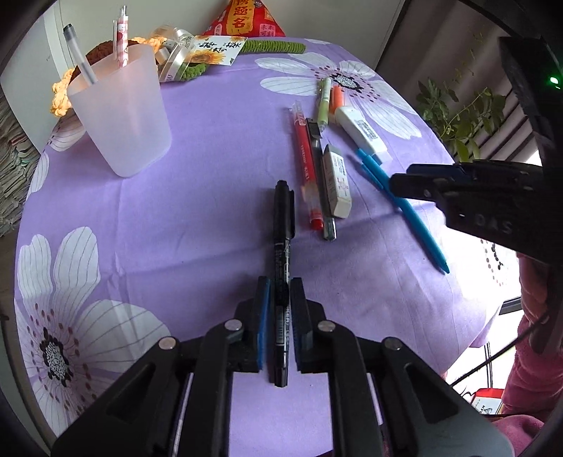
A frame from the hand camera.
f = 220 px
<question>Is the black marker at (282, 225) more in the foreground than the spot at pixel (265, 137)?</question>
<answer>Yep.</answer>
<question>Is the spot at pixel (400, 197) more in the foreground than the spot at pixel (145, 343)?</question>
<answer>Nope.</answer>
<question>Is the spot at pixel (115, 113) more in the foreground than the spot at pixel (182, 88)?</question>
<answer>Yep.</answer>
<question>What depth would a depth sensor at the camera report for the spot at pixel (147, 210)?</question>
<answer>It's about 14.1cm away.</answer>
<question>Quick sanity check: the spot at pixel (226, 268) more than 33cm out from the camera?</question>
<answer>Nope.</answer>
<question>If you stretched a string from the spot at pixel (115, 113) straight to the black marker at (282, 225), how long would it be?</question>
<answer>approx 14.2cm</answer>
